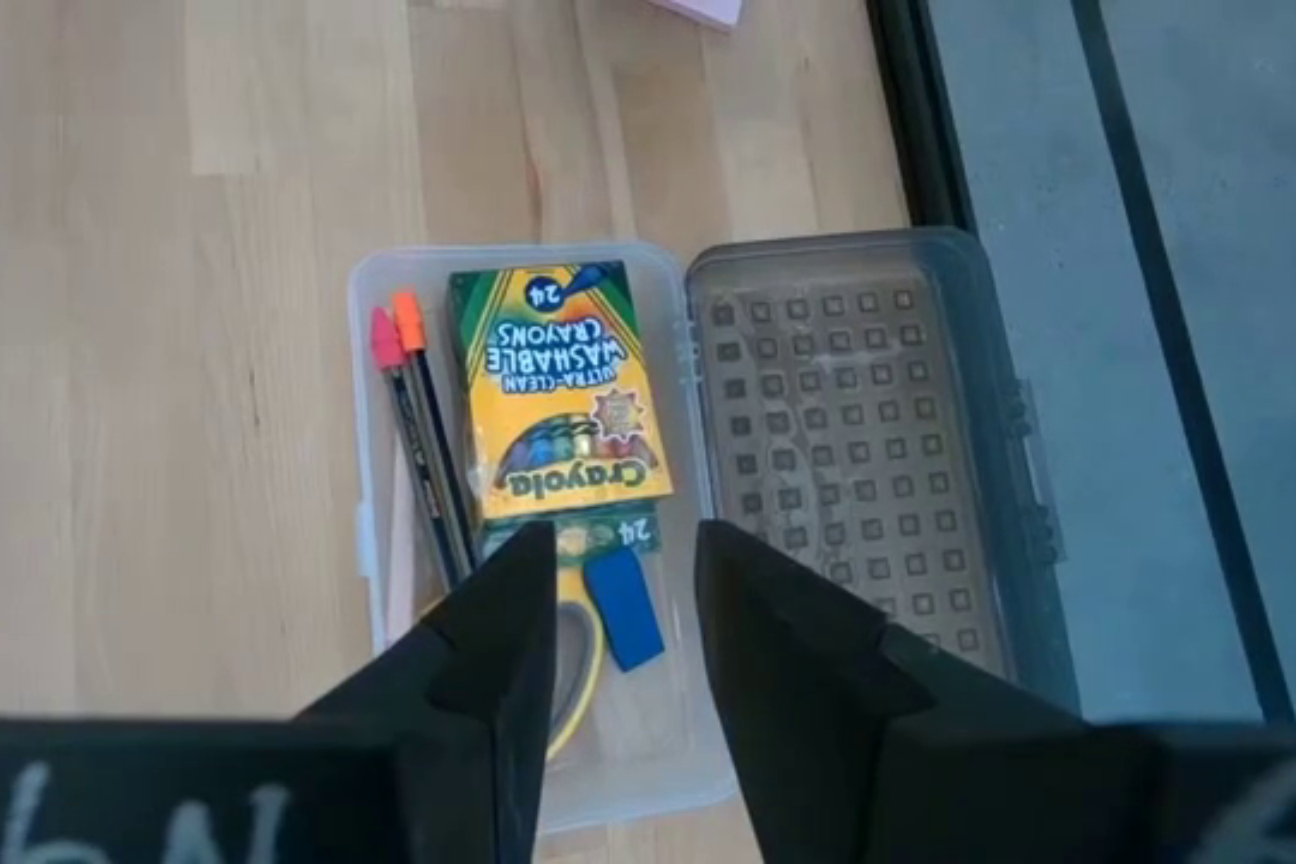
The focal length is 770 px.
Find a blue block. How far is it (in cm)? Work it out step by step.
Pixel: (622, 608)
Edges: (605, 554), (645, 662)
Size in pixels = √((645 - 605)² + (662 - 554)²) = 115 px
Actual size ≈ 4.8 cm
Distance = focal length · actual size / size in pixels = 770 · 4.8 / 115 = 32.1 cm
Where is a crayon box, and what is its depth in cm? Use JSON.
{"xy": [558, 394], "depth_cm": 29.4}
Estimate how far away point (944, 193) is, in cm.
38.5
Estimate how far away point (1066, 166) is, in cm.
143.7
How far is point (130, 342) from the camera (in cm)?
30.1
